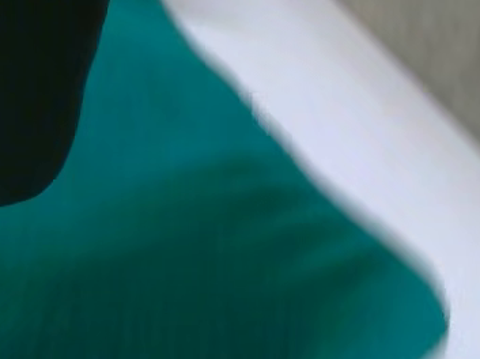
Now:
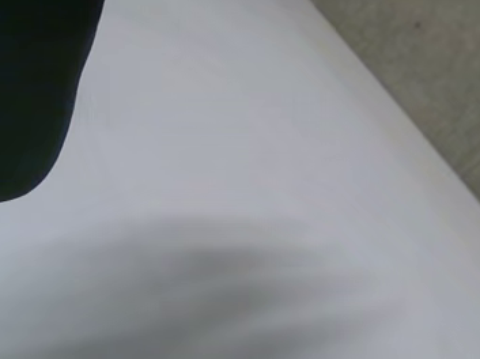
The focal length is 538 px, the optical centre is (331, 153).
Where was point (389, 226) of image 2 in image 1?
[342, 137]
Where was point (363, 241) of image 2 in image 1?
[312, 155]
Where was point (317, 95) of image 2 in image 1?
[258, 9]
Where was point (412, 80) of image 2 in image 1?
out of view
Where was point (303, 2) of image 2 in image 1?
out of view
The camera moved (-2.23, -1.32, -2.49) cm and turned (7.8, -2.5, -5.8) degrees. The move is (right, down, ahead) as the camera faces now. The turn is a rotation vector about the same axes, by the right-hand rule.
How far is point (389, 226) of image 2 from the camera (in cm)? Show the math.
In image 1: (342, 137)
Lens distortion: small
Corrected for the turn = (342, 137) rotated by (-7.8, 2.5, 5.8) degrees = (363, 213)
Parallax in x = 363 − 389 = -26 px
Pixels from centre = 363 − 331 = 32 px
Depth = (focal length × move right − pixels from centre × move ahead) ÷ parallax = (538 × (-2.23) − 32 × (-2.49)) ÷ (-26) = (-1199.74 − (-79.68)) ÷ (-26) = -1120.06 ÷ (-26) = 43.1 cm
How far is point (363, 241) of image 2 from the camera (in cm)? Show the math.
In image 1: (312, 155)
Lens distortion: small
Corrected for the turn = (312, 155) rotated by (-7.8, 2.5, 5.8) degrees = (332, 228)
Parallax in x = 332 − 363 = -31 px
Pixels from centre = 332 − 331 = 1 px
Depth = (focal length × move right − pixels from centre × move ahead) ÷ parallax = (538 × (-2.23) − 1 × (-2.49)) ÷ (-31) = (-1199.74 − (-2.49)) ÷ (-31) = -1197.25 ÷ (-31) = 38.6 cm
